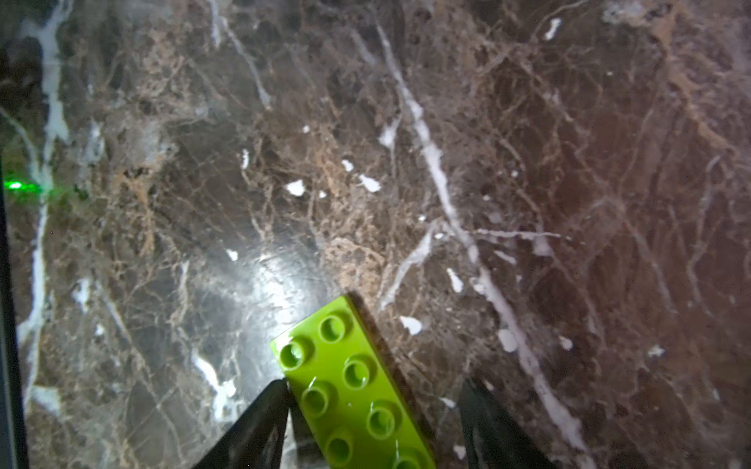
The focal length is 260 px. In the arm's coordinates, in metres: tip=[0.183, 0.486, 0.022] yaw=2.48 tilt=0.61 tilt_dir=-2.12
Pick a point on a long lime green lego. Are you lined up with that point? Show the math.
Long lime green lego: at (350, 401)
Going straight down, the gripper lands at: (369, 393)
Error right in the picture ≈ -0.007 m
Error up in the picture ≈ -0.001 m
Picture right, in the arm's axes = (cos(yaw), sin(yaw)) = (cos(2.48), sin(2.48)) = (-0.789, 0.614)
Picture up, in the arm's axes = (-sin(yaw), cos(yaw)) = (-0.614, -0.789)
Move = error right × picture right + error up × picture up = -0.007 × (-0.789, 0.614) + (-0.001) × (-0.614, -0.789) = (0.006, -0.004) m
New position = tip + move = (0.183, 0.486) + (0.006, -0.004) = (0.189, 0.482) m
Distance to move = √(0.006² + (-0.004)²) = 0.007 m
Lined up (within 0.02 m)? 0.007 < 0.02, so yes
